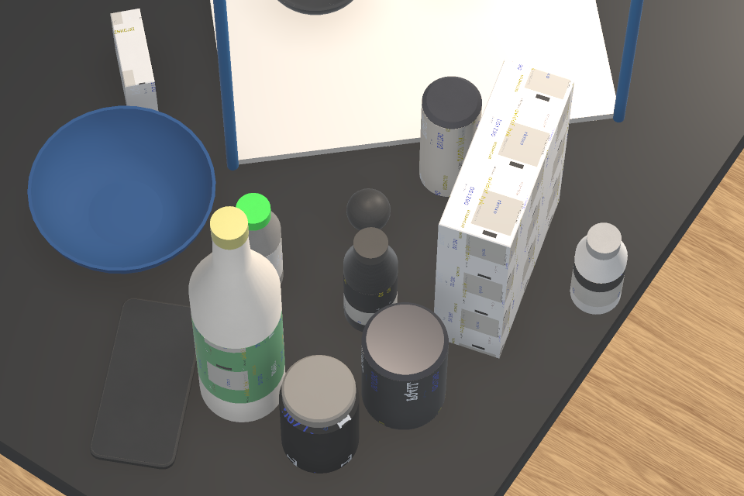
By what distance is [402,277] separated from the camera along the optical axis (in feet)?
8.461

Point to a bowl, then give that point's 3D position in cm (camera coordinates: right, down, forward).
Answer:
(122,189), at (-22.8, -5.3, 261.5)

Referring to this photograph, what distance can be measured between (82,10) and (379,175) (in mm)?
331

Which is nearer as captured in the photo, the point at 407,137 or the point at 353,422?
the point at 353,422

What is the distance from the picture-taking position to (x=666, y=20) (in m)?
2.705

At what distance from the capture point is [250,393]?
2.462m

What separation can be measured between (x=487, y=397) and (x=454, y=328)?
0.067 m

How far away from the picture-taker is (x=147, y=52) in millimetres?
2610

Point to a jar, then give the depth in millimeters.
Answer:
(319,414), 2396 millimeters

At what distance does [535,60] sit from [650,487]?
89.6 cm

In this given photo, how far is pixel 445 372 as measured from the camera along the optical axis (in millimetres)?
2458

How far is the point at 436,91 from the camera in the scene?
2513mm

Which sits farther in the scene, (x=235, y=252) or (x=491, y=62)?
(x=491, y=62)

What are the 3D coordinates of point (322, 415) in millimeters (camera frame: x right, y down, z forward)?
(-42, 140, 2395)

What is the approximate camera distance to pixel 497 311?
2.463m

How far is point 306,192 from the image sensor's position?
261.9cm

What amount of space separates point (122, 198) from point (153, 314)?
0.408ft

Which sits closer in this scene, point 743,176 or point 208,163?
point 208,163

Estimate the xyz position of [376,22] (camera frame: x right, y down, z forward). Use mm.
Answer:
(4, -212, 2693)
